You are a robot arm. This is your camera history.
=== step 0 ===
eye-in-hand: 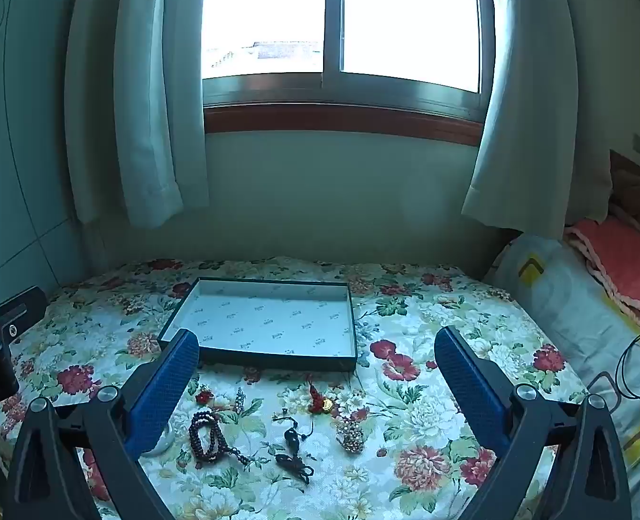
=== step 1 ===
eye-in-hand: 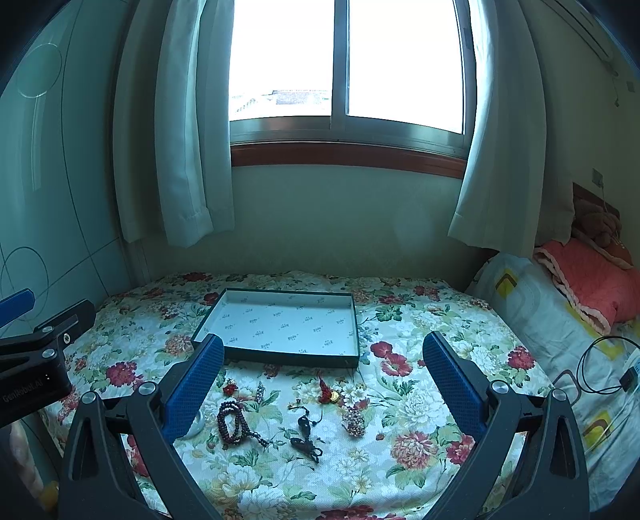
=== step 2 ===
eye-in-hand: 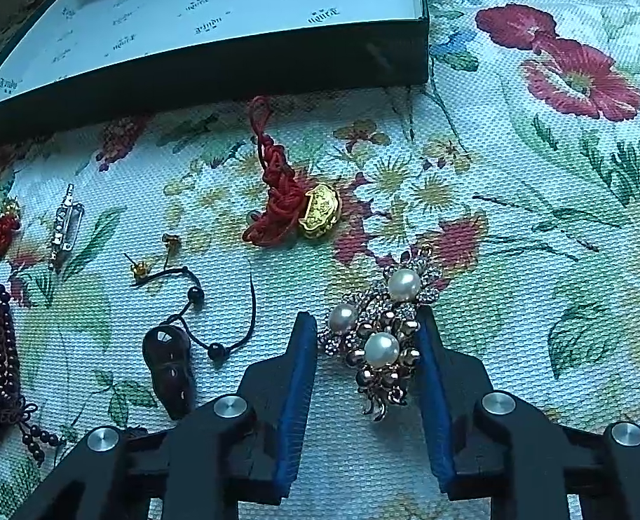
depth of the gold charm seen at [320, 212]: 149 millimeters
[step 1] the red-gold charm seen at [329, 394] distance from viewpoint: 366 millimeters
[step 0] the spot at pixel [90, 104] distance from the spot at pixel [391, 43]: 882 millimeters
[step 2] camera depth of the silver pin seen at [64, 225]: 172 millimeters
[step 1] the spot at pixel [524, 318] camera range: 514 millimeters
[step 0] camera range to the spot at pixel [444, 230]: 830 millimeters
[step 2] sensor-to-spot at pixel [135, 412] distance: 135 millimeters
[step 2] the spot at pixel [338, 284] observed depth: 142 millimeters
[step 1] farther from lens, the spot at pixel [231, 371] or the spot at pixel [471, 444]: The spot at pixel [231, 371]
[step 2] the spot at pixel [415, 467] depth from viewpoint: 110 millimeters
